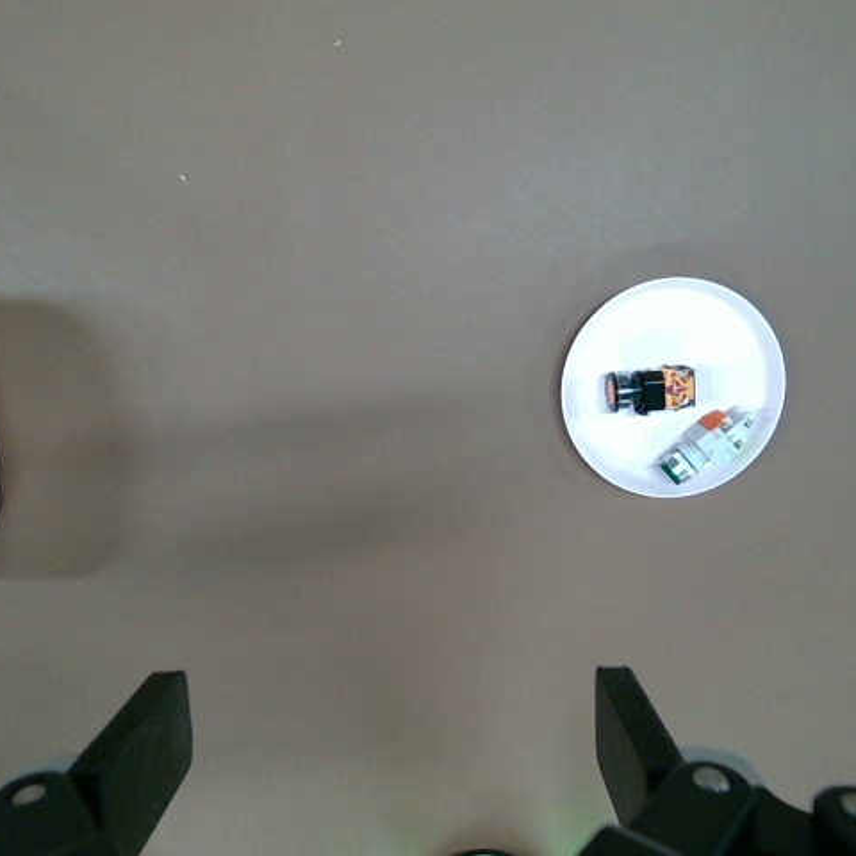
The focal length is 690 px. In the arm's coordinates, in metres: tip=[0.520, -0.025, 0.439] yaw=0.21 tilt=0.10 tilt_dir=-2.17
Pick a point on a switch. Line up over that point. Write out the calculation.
Switch: at (657, 387)
Going straight down, the gripper lands at: (455, 406)
Gap right in the picture ≈ 0.164 m
Gap up in the picture ≈ 0.018 m
Picture right, in the arm's axes = (cos(yaw), sin(yaw)) = (cos(0.21), sin(0.21)) = (0.978, 0.208)
Picture up, in the arm's axes = (-sin(yaw), cos(yaw)) = (-0.208, 0.978)
Move = gap right × picture right + gap up × picture up = 0.164 × (0.978, 0.208) + 0.018 × (-0.208, 0.978) = (0.157, 0.052) m
Goal = tip + move = (0.520, -0.025) + (0.157, 0.052) = (0.677, 0.027) m
Distance to move = √(0.157² + 0.052²) = 0.165 m
Already lined up (within 0.02 m)? 0.165 ≥ 0.02, so no
